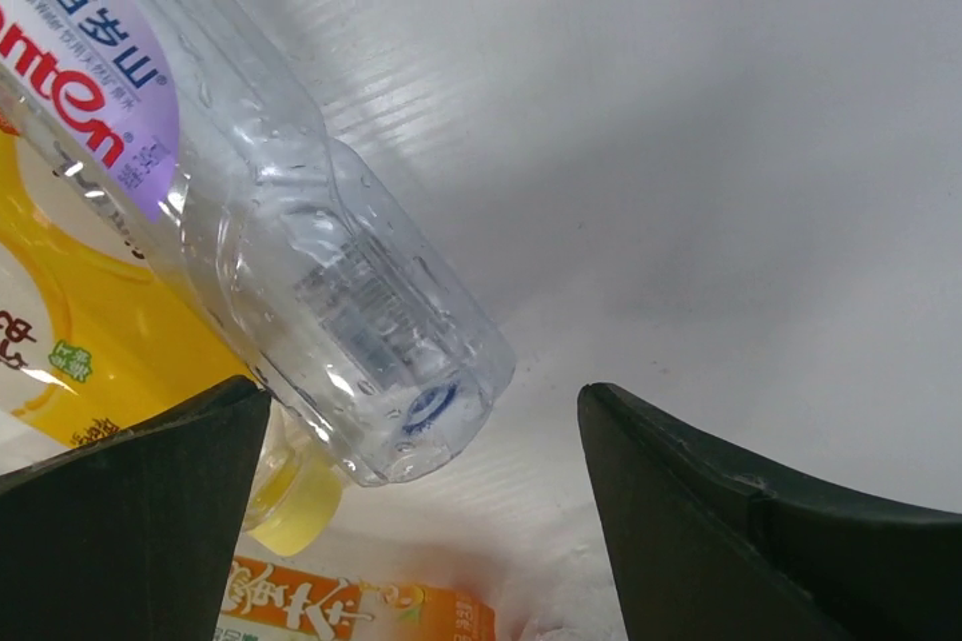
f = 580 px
hmm, the yellow bottle located at (15, 297)... left of my hand or right?
[A] right
[B] left
=> [B]
Camera distance of the yellow bottle located at (15, 297)?
[A] 7.1 in
[B] 5.0 in
=> [B]
